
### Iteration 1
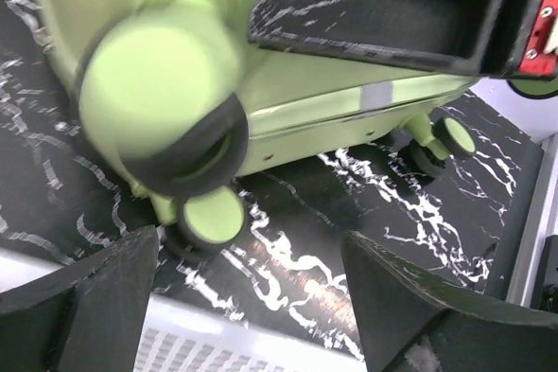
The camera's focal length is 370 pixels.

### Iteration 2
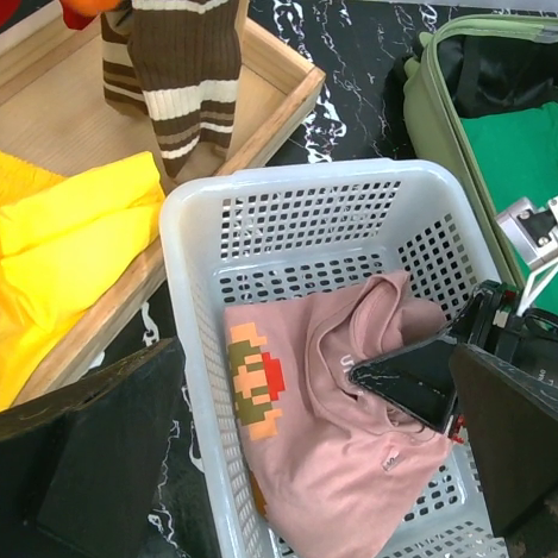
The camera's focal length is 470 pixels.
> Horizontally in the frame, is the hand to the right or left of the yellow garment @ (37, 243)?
right
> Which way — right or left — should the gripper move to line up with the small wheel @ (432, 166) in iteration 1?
right
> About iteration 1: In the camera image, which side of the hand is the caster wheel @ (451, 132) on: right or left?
right
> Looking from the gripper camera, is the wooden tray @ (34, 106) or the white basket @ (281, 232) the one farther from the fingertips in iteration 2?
the wooden tray
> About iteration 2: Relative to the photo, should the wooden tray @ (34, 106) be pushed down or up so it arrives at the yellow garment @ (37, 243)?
down
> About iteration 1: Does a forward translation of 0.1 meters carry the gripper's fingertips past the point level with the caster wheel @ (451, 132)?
no
